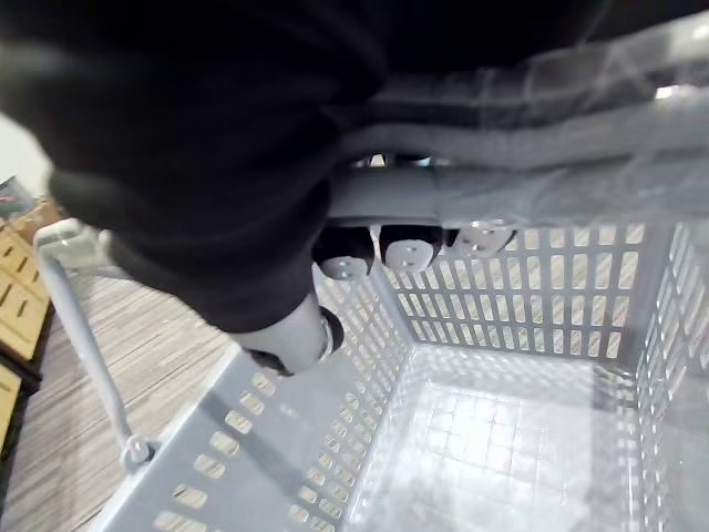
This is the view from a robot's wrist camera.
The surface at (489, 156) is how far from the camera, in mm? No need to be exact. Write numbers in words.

sixty-three millimetres

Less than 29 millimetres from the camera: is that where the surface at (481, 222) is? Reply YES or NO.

NO

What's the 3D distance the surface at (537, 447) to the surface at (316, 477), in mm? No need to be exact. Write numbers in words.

one hundred seventy-nine millimetres

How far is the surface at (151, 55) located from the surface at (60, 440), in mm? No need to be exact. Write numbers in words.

one thousand four hundred thirty-three millimetres

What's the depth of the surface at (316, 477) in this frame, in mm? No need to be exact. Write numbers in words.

two hundred fifty-two millimetres

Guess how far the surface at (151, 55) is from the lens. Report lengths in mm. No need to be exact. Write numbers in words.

thirty-nine millimetres

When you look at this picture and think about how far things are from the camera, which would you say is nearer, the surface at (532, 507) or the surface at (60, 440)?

the surface at (532, 507)

